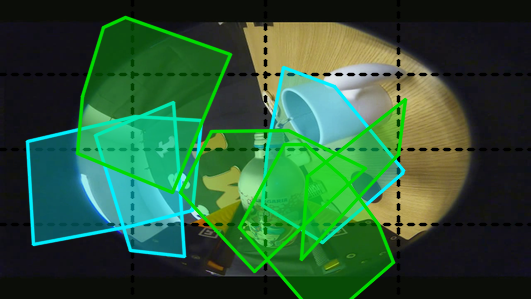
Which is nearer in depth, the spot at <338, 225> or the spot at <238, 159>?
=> spot at <338, 225>
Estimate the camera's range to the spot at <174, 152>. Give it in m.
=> 0.877
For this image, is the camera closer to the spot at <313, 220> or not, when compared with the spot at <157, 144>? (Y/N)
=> Y
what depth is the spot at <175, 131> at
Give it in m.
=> 0.856
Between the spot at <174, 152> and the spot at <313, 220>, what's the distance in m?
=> 1.107
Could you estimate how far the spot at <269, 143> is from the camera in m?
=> 0.102
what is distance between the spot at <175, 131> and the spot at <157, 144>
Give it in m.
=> 0.254
